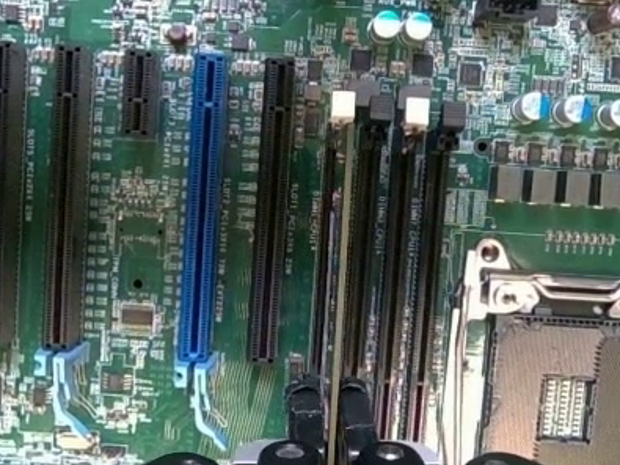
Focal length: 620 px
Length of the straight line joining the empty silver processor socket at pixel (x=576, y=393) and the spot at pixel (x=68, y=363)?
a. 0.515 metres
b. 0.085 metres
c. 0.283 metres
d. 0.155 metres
d

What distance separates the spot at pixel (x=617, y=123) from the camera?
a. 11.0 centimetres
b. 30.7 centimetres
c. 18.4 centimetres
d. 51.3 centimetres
c

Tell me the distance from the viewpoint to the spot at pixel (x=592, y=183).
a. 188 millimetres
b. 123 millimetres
a

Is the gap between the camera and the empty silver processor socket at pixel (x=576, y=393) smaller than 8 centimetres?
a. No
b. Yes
a

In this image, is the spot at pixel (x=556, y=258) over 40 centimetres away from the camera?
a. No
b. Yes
a

